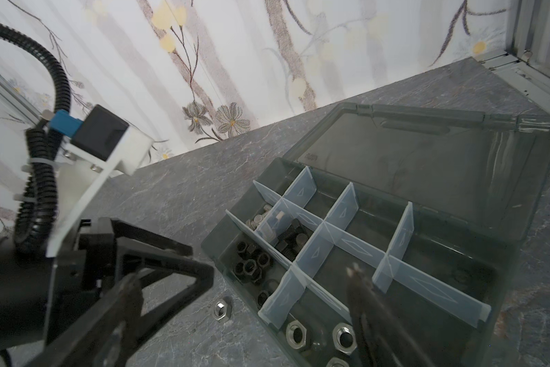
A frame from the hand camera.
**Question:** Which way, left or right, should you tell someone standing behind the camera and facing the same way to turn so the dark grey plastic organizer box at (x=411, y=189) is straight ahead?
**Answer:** right

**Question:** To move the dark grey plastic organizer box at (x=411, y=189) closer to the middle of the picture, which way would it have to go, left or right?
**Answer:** left

